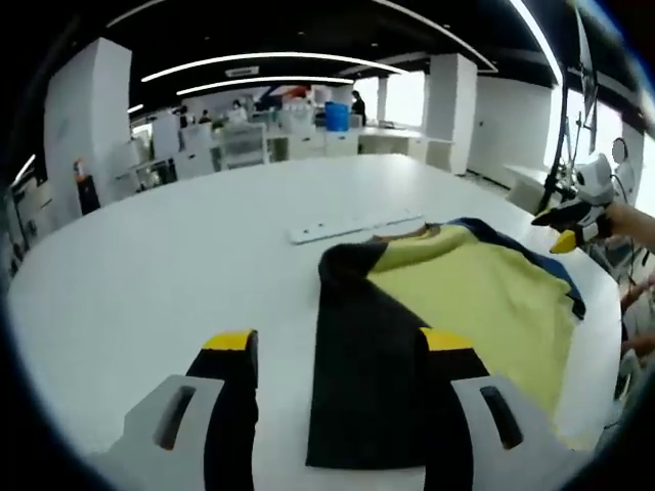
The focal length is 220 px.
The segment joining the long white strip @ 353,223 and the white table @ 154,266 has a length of 15 inches.
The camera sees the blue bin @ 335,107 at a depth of 86 inches.
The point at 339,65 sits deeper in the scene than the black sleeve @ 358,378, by 182 inches.
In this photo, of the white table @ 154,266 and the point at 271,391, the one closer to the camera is the point at 271,391.
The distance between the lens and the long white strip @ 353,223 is 16 inches.
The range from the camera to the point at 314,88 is 208 inches.
